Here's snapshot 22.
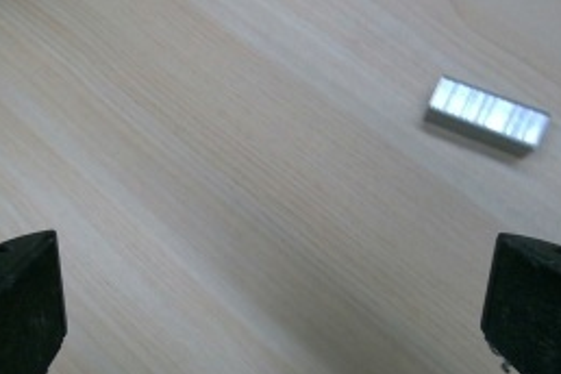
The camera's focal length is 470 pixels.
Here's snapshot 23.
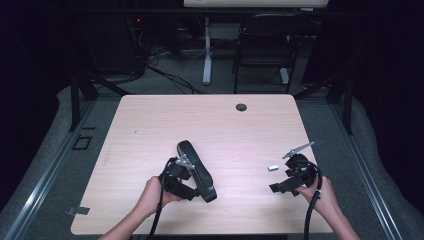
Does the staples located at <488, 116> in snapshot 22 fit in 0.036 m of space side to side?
Yes

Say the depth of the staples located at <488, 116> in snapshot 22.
I'd say 0.147 m.

